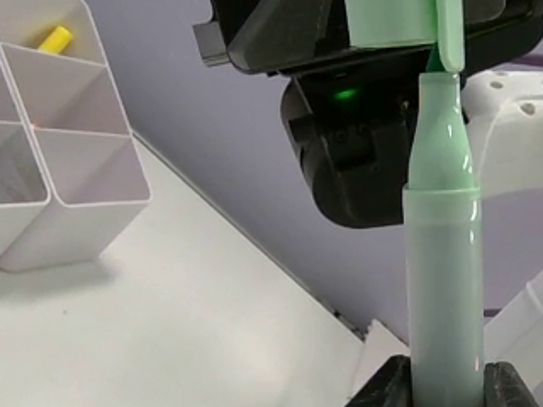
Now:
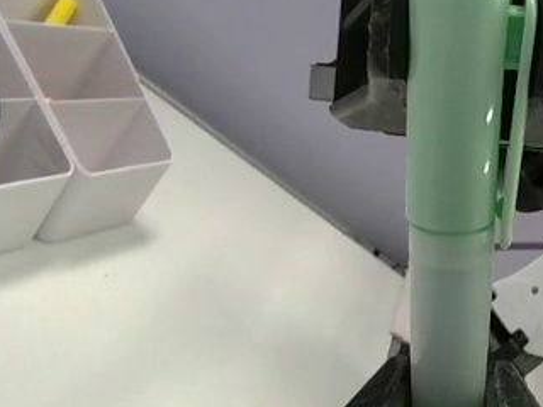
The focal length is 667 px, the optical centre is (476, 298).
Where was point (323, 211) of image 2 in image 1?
[287, 267]
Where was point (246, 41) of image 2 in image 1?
[231, 93]
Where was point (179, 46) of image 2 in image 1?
[160, 90]
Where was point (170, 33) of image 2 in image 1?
[154, 76]
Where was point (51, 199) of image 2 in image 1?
[21, 226]
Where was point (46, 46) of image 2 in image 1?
[37, 73]
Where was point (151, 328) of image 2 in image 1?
[107, 371]
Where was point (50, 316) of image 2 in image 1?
[0, 349]
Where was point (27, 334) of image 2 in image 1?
out of view
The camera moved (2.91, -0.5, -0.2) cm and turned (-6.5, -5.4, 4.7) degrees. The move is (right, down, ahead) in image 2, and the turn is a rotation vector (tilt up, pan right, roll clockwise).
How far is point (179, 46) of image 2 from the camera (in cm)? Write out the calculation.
In image 1: (160, 90)
Lens distortion: small
With the camera's turn undone = (160, 90) rotated by (6.5, 5.4, -4.7) degrees = (204, 39)
Parallax in x = 204 - 179 = 25 px
Pixels from centre = 204 - 476 = -272 px
Depth = (focal length · move right - pixels from centre · move ahead) / parallax = (667 · 2.91 - (-272) · (-0.2)) / 25 = (1940.97 - 54.4) / 25 = 1886.57 / 25 = 75.5 cm
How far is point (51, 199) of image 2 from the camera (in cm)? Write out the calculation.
In image 1: (21, 226)
Lens distortion: too large to triangulate
Depth ≈ 43.4 cm
